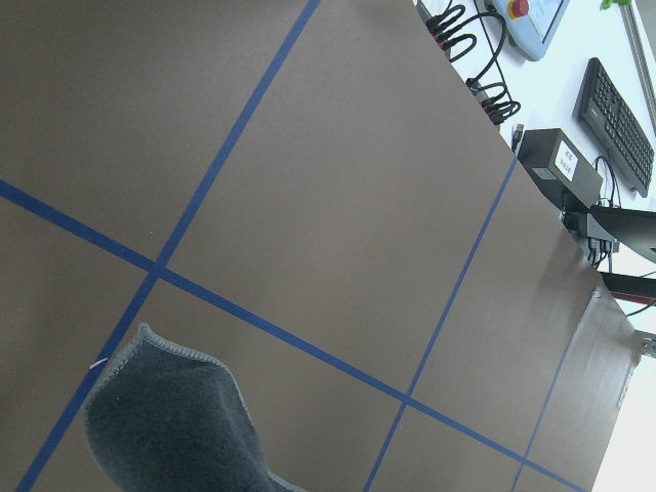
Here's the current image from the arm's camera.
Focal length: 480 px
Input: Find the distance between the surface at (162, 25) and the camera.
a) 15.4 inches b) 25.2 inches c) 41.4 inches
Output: a
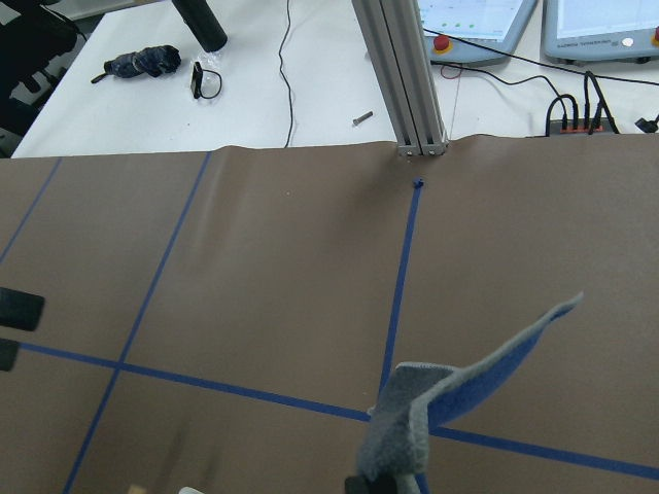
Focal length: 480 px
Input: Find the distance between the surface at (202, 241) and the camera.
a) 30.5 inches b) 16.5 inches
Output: a
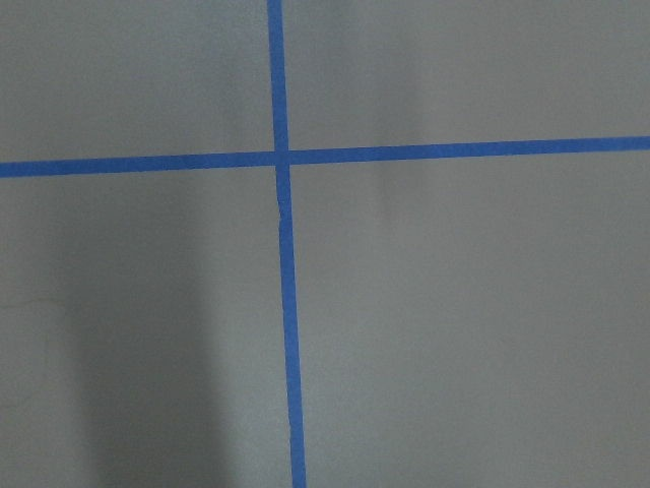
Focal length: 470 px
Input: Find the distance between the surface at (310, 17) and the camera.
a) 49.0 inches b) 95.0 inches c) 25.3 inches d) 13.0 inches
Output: d
